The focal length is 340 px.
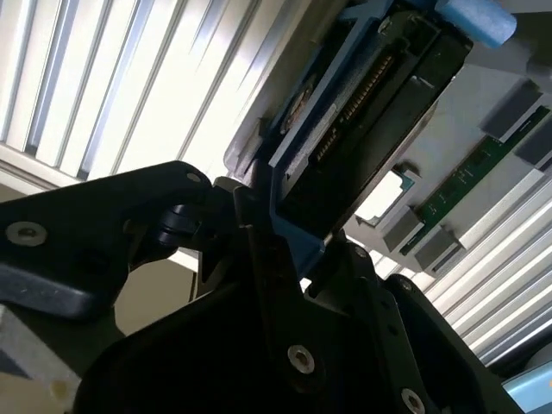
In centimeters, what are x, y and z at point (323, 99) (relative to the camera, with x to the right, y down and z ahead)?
(2.0, -4.3, 13.8)

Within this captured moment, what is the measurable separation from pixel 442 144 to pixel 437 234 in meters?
0.078

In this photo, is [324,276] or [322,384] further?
[324,276]

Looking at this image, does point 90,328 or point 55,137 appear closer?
point 90,328

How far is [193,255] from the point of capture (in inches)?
12.12

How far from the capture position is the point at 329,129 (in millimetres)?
120

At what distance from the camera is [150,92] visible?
24.0 centimetres

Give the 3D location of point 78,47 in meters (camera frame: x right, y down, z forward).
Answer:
(-0.132, -0.107, 0.226)

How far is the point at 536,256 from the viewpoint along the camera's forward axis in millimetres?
309

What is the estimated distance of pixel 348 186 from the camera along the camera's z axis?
4.83 inches

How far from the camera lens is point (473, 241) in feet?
0.983

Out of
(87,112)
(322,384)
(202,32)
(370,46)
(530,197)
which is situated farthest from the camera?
(530,197)

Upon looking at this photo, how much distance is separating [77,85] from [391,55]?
0.723 feet

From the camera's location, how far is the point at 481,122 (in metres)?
0.242

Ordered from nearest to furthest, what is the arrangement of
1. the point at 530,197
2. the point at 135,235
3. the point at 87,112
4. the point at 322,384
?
the point at 322,384, the point at 135,235, the point at 87,112, the point at 530,197

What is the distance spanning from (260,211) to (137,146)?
183 mm

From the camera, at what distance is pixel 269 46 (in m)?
0.224

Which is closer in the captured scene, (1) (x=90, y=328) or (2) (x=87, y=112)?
(1) (x=90, y=328)

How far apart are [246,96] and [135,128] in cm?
8.6

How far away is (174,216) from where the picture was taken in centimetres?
10.5

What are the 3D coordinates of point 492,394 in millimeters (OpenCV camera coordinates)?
(51, 45, 80)

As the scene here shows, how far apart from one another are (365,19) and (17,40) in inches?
9.00

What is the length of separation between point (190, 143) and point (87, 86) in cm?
8.0
